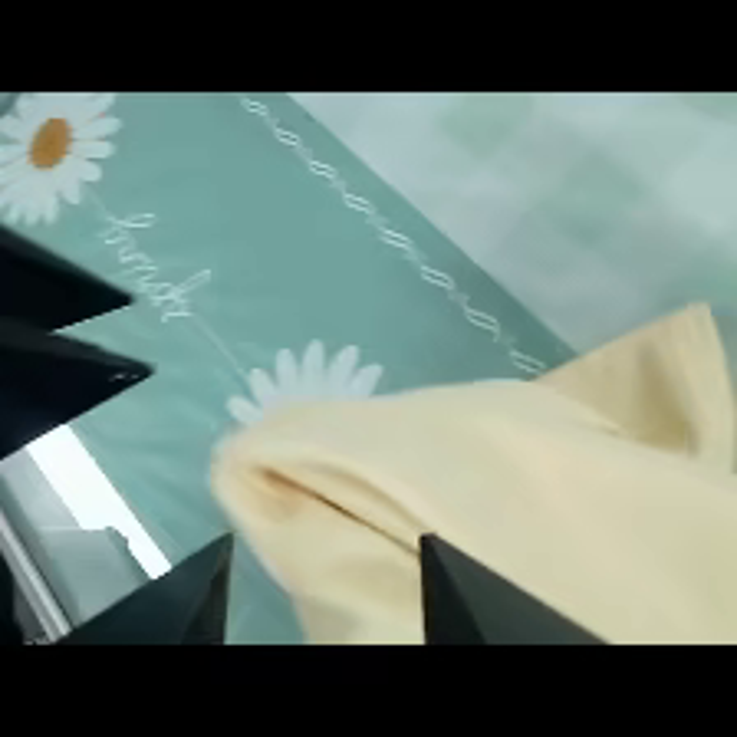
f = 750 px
**does point (587, 218) sit further than 530 mm away from the lens
(Y/N)**
N

**Work out how far point (590, 218) is from the camera's viewpoint. In mm, please. No need to be exact.**
362 mm

**So how far is point (577, 324) from point (728, 281)? In mm, please. No need to be exact.**
65 mm

**Report the depth value at point (728, 281). In mm, please. No need to be exact.**
331 mm

**Point (722, 287) closer than 200 mm to the lens? (Y/N)**
N

